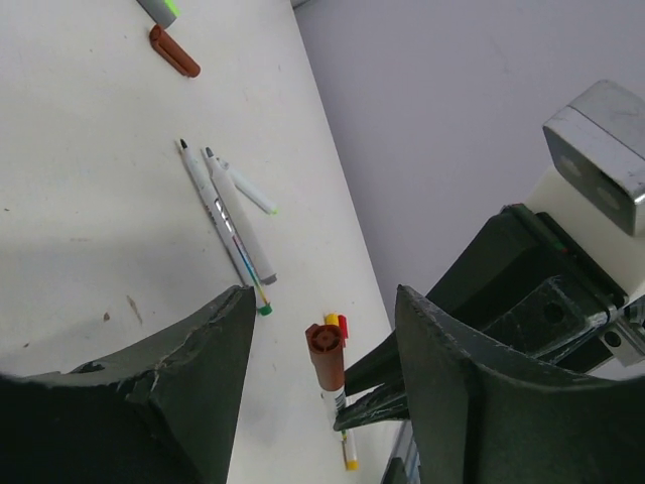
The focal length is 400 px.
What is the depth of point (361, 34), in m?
0.682
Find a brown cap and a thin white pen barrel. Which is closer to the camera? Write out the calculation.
Brown cap: pixel (324, 338), depth ≈ 13.9 cm
Thin white pen barrel: pixel (225, 187), depth ≈ 29.0 cm
Compare the depths: 13.9 < 29.0
Closer to the camera: brown cap
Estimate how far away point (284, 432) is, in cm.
27.6
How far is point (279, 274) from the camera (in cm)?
34.0
